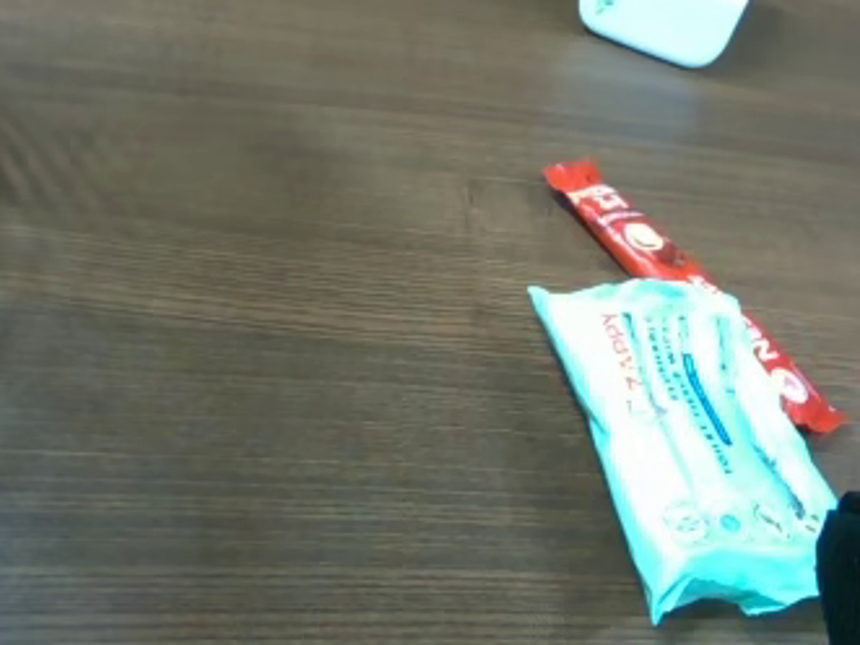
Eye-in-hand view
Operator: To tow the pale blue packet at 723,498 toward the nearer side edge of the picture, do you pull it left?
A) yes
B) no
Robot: B
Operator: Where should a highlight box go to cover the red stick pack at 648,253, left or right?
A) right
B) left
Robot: A
